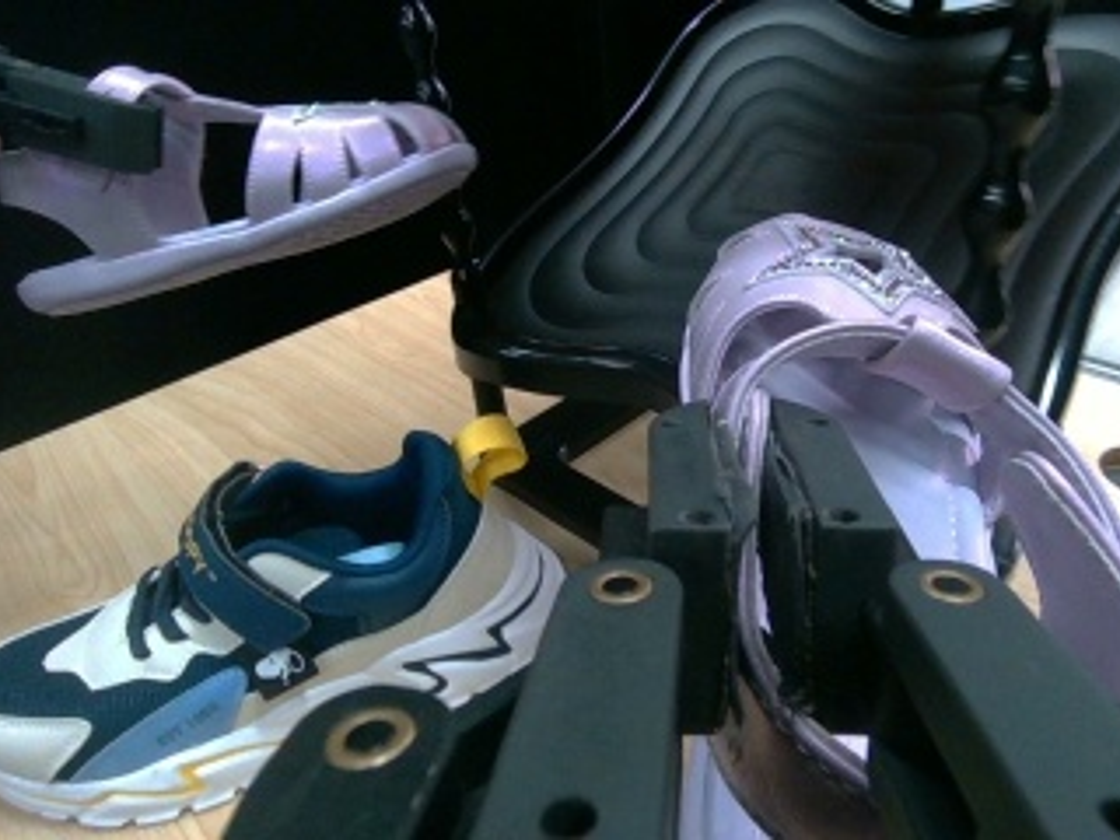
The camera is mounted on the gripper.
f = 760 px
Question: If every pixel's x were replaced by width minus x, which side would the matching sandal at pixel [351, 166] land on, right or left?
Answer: right

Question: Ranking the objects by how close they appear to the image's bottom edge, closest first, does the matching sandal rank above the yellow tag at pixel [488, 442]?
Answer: no

